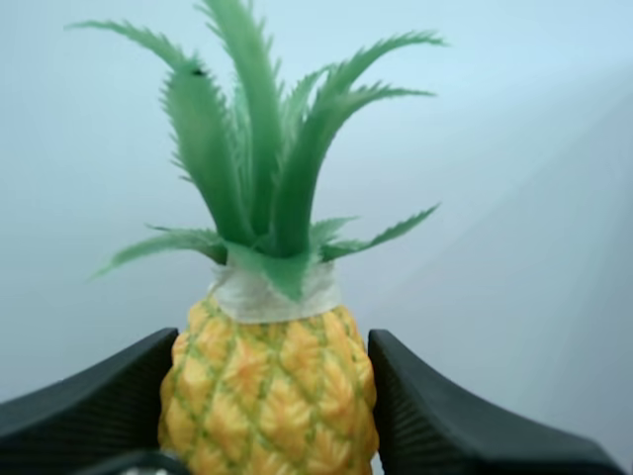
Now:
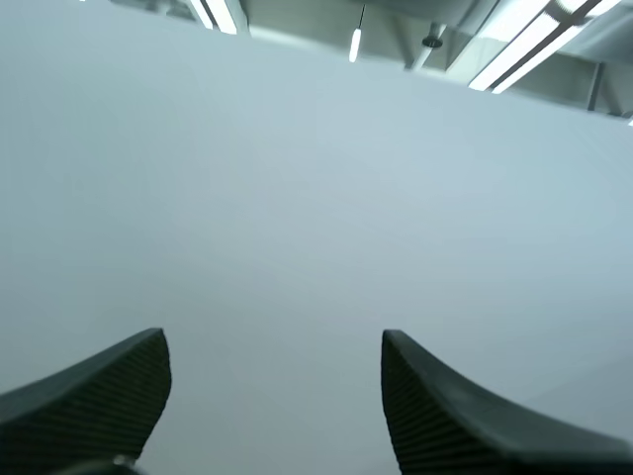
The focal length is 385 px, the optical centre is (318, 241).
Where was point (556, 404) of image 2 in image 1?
[498, 233]
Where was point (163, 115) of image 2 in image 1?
out of view
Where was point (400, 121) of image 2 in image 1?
out of view
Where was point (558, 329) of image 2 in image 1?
[482, 149]
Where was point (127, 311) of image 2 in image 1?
out of view
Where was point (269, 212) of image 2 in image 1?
[114, 96]
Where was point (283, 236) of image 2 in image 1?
[141, 122]
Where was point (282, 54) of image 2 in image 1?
out of view
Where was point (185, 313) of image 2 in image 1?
[55, 251]
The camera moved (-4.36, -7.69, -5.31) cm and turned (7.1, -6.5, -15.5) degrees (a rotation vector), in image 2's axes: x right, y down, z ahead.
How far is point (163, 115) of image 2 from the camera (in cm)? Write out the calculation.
In image 1: out of view, so can't triangulate
Depth by eye ~ 36.7 cm
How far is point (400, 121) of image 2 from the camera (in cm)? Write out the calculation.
In image 1: out of view, so can't triangulate
Depth by eye ~ 34.9 cm
